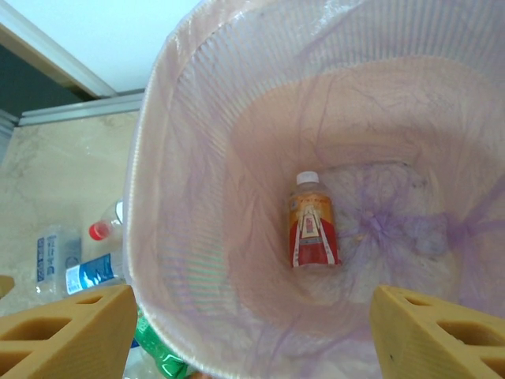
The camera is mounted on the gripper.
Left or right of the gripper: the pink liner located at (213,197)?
The pink liner located at (213,197)? left.
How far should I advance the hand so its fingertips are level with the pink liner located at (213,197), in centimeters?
The pink liner located at (213,197): 16.2 centimeters.
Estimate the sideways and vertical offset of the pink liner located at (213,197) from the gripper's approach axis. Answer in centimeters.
It's 3.4 centimeters left and 5.3 centimeters down.
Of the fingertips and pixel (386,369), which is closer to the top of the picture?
The fingertips are nearer the top of the picture than pixel (386,369).
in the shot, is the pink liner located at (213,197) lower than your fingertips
No.
